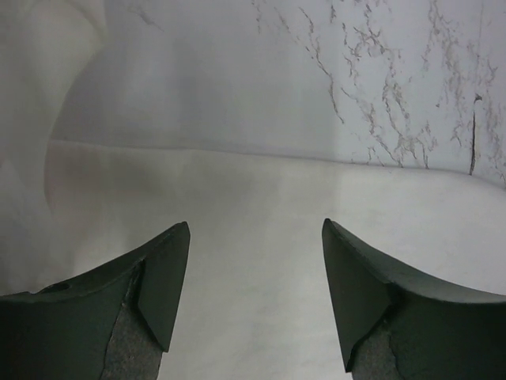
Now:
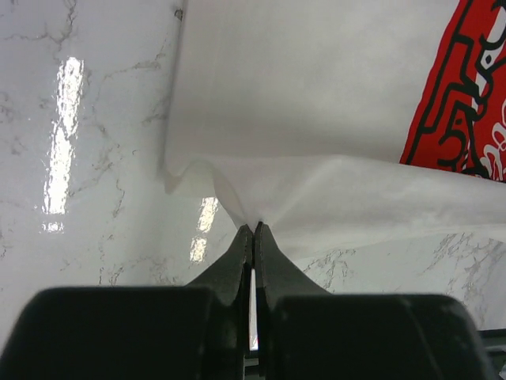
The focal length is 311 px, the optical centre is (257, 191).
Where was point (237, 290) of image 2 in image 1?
on the gripper
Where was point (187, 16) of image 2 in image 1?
out of view
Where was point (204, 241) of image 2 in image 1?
out of view
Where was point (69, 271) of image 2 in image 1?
out of view
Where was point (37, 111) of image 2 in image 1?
out of view
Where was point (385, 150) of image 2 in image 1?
out of view
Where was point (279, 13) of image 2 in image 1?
out of view
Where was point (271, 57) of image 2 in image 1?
out of view
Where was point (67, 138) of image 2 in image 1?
out of view
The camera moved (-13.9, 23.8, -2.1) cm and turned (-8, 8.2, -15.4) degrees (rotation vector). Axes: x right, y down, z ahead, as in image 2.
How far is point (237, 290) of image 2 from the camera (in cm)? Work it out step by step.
Match in image 1: it moves with the camera, so can't triangulate
Estimated depth ~ 7.2 cm
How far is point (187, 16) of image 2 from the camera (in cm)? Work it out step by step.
Match in image 1: out of view, so can't triangulate
Estimated depth ~ 19.5 cm
